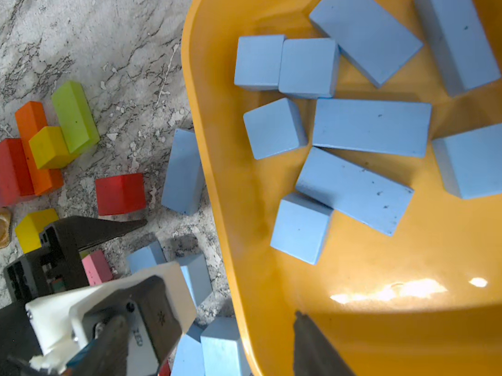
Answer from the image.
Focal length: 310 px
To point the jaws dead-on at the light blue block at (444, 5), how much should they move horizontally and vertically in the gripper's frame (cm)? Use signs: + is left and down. (-11.6, -8.4)
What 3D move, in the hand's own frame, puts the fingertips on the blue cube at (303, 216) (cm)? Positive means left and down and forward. (-5.4, 2.3, 9.1)
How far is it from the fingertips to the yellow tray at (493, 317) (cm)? 17.8
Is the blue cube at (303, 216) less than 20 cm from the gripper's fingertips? yes
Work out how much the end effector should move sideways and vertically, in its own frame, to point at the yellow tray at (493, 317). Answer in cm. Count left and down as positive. (-15.7, 6.2)
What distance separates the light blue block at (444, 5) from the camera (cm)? 15.5
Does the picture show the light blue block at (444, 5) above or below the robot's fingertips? above
